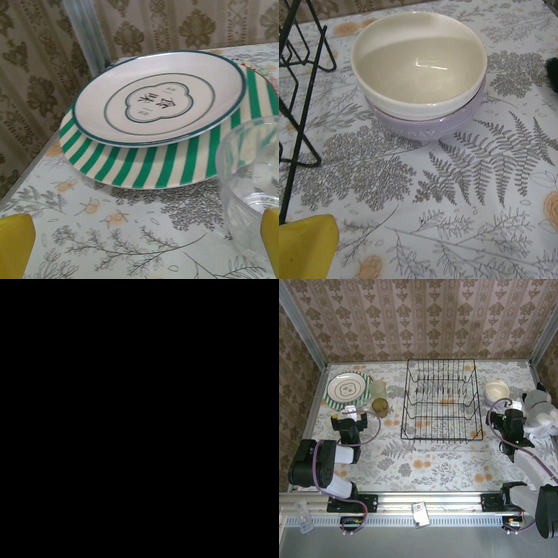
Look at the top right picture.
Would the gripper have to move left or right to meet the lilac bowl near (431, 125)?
For the lilac bowl near (431, 125), it's left.
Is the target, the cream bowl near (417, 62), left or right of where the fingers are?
Pretty sure it's left.
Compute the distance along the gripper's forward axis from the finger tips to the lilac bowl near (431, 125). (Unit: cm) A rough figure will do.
It's 11 centimetres.
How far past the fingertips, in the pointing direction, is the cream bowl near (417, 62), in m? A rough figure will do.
It's 0.18 metres.
